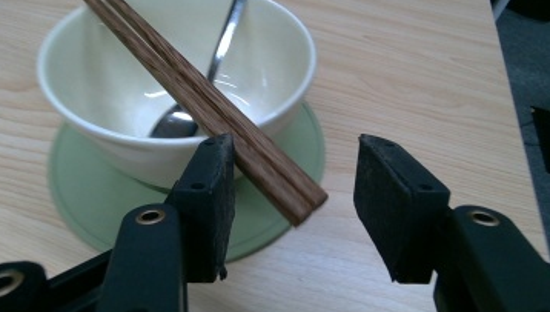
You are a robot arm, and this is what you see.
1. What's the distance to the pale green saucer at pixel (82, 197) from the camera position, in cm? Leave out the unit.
17.1
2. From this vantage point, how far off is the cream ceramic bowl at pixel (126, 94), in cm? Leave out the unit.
19.0
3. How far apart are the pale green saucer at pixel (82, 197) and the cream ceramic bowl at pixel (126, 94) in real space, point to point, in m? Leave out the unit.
0.062
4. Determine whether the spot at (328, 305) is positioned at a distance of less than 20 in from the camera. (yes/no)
yes
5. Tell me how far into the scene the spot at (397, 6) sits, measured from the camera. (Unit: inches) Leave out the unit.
13.3
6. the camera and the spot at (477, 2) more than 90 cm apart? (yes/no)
no
